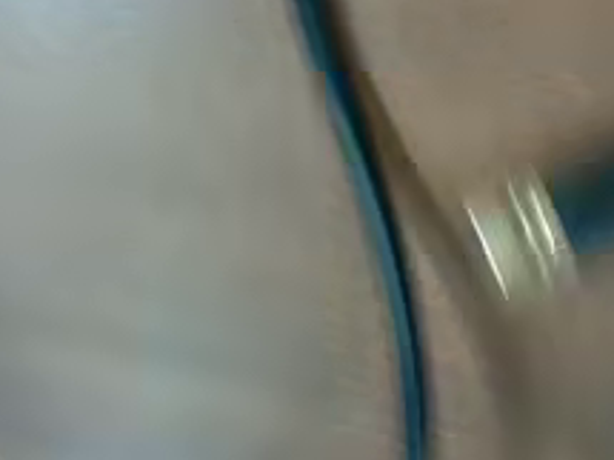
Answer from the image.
Depth to the surface at (x=35, y=372), please. I need it in mm.
192
camera to the surface at (x=152, y=147) distance pls
I need it in mm.
168
camera distance: the surface at (x=392, y=104) less than the surface at (x=292, y=404)?
Yes.
